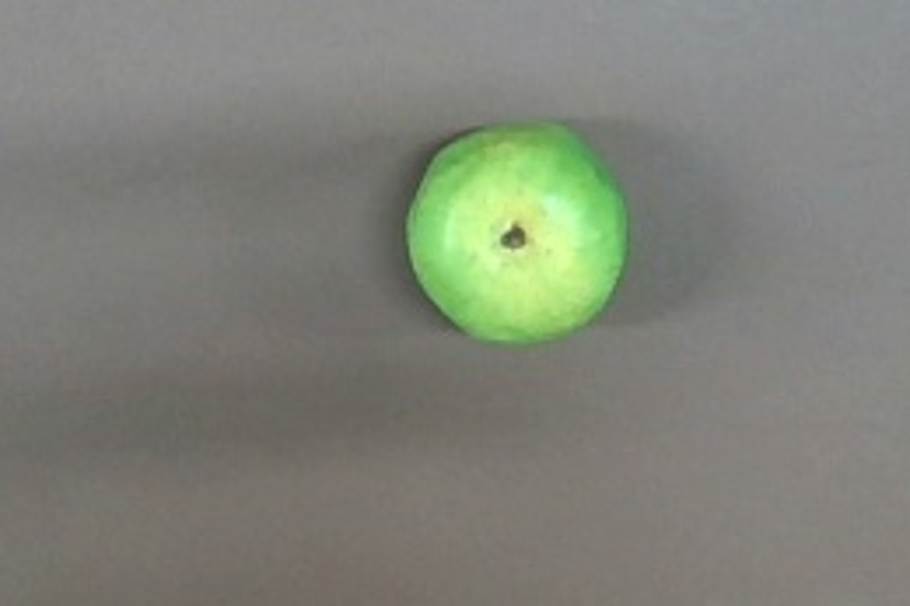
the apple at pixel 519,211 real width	75 millimetres
